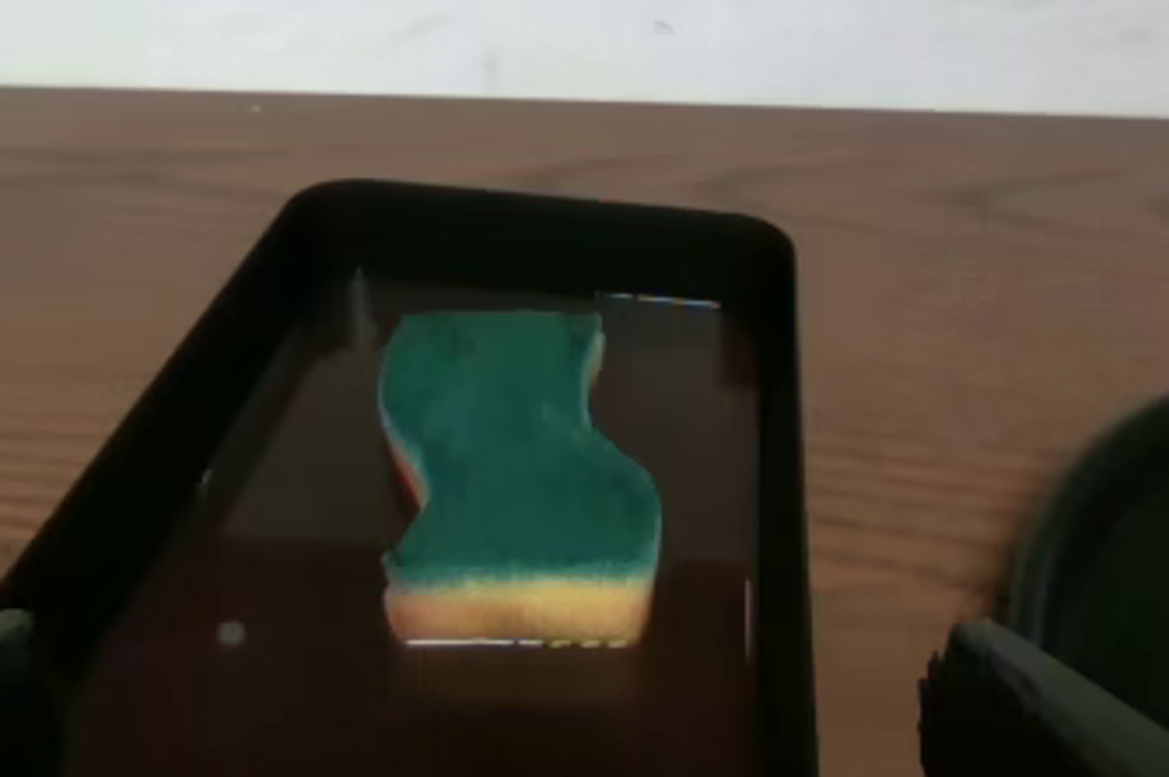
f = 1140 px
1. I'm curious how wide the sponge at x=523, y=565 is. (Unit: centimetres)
About 6.8 centimetres, judging by the image.
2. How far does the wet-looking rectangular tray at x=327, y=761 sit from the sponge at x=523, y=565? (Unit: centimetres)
Approximately 6.6 centimetres.
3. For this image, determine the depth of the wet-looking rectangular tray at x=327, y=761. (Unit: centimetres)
It's 27.1 centimetres away.
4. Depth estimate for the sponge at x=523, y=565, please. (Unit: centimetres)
Looks like 28.6 centimetres.
